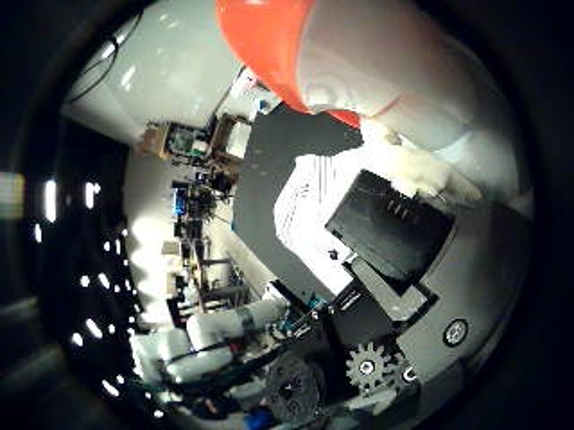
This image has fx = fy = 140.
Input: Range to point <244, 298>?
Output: 81.6 inches
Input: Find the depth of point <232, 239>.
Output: 101.3 inches
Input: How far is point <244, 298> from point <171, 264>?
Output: 182.8 inches
